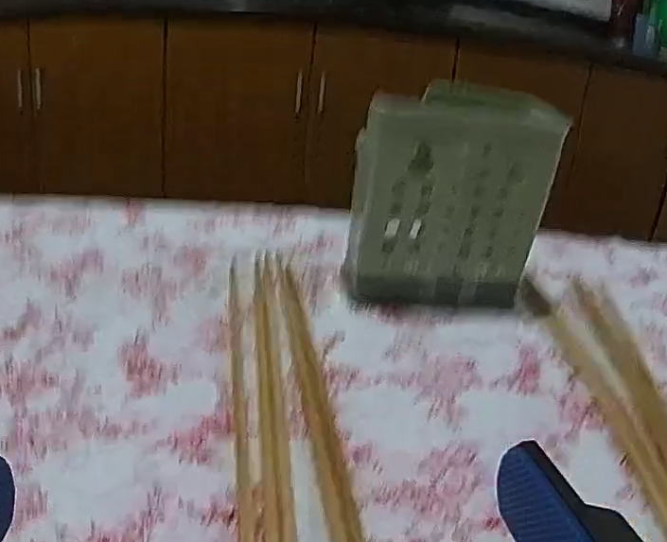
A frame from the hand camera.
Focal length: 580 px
Query: In terms of depth, which comes first from the camera: the point at 465,79 or the point at 251,392?
Result: The point at 251,392.
Query: Looking at this photo, what's the depth of the point at 125,171?
Result: 1.50 meters.
Query: Check if the point at 193,211 is closer to camera than the point at 164,371. (Y/N)
Result: N.
Query: What's the straight distance from the point at 465,79 over to the point at 251,392?
Result: 1.36 meters.
Query: Estimate the distance between the camera and the point at 256,97.
Result: 1.44 meters.
Query: What distance separates the point at 256,97 from the point at 609,161?
Result: 1.05 meters.
Query: Camera distance of the point at 609,161?
Result: 1.61 meters.
